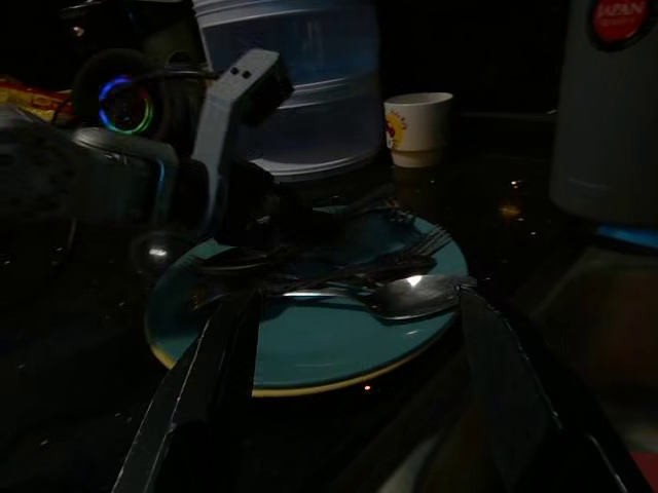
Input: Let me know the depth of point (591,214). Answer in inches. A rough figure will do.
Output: roughly 14 in
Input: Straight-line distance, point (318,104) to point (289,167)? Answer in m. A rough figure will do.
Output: roughly 0.09 m
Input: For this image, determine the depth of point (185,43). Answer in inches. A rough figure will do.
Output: roughly 29 in
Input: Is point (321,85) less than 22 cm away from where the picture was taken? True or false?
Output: false
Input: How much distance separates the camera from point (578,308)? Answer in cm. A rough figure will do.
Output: roughly 32 cm
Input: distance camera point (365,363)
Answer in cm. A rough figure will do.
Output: roughly 21 cm
